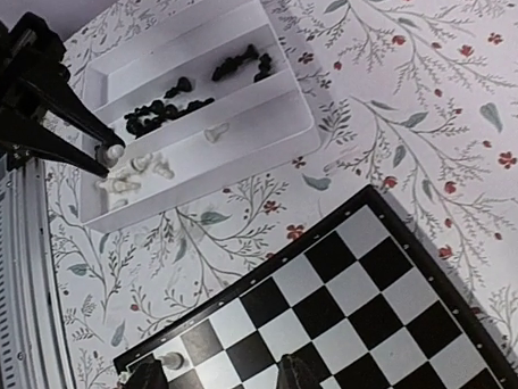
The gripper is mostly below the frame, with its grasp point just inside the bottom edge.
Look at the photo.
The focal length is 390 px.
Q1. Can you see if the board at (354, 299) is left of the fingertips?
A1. no

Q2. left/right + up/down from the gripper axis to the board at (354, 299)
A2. right 10.4 cm, then down 10.8 cm

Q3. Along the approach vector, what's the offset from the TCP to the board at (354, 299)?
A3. 14.0 cm

